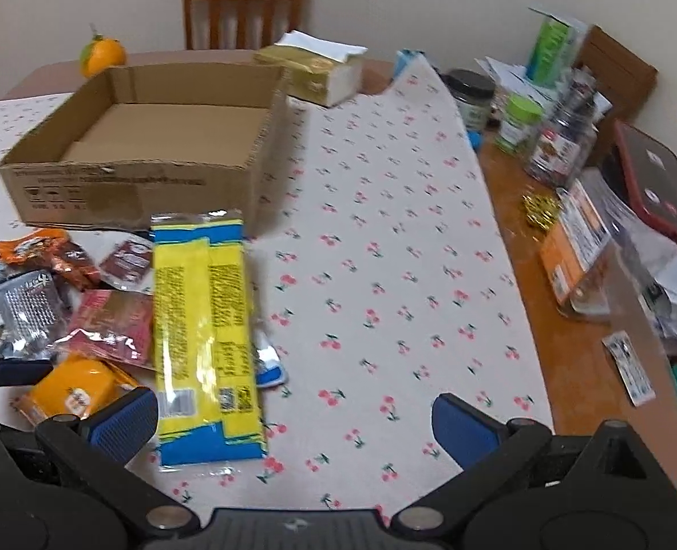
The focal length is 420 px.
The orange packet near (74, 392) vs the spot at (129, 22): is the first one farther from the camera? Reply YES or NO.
NO
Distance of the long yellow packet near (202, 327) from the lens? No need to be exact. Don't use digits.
two hundred sixty-eight millimetres
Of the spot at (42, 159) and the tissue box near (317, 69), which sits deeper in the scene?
the tissue box near (317, 69)
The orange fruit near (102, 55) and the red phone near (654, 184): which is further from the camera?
the orange fruit
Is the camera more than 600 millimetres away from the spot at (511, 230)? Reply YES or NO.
NO
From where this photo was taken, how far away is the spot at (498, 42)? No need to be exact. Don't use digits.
one thousand two hundred fifty-one millimetres
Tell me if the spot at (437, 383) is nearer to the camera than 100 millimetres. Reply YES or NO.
NO
